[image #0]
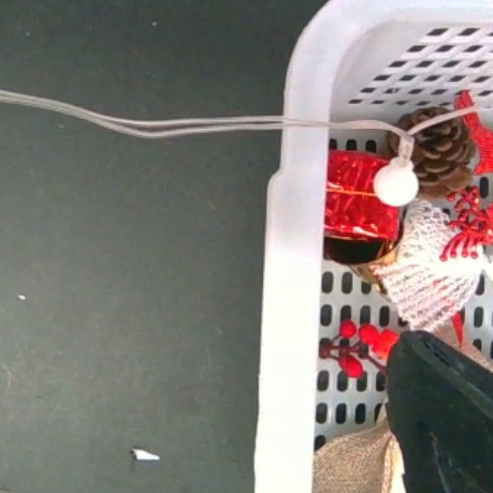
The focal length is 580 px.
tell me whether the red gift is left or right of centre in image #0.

right

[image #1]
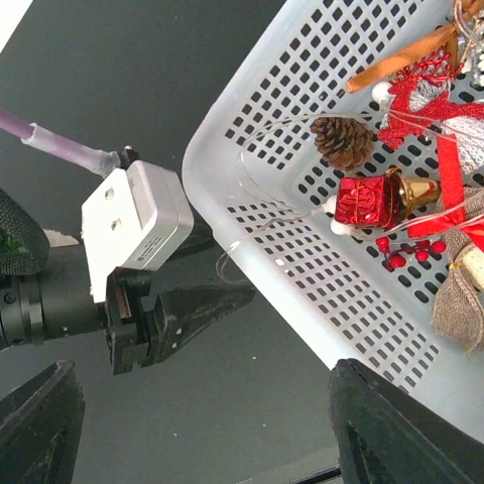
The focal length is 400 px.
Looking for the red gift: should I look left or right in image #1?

right

